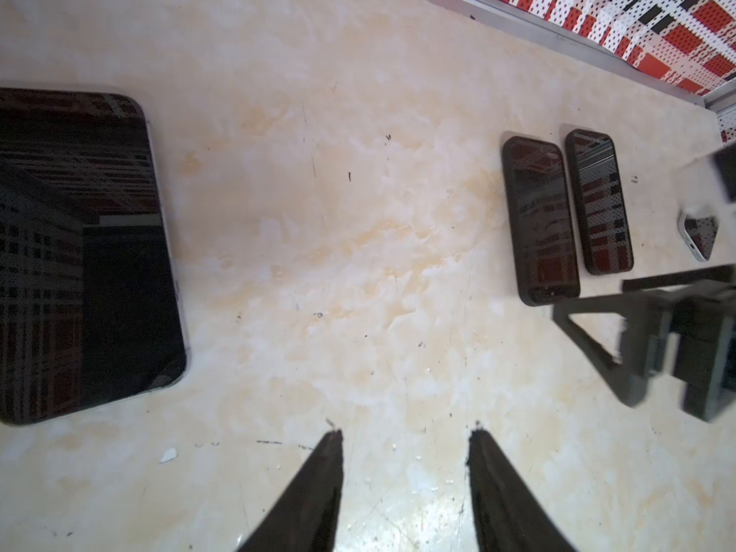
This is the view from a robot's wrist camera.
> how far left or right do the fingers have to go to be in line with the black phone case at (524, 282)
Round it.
right 4 in
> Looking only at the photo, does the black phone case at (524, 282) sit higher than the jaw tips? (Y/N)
Y
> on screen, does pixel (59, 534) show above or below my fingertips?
below
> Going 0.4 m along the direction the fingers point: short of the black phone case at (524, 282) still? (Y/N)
N
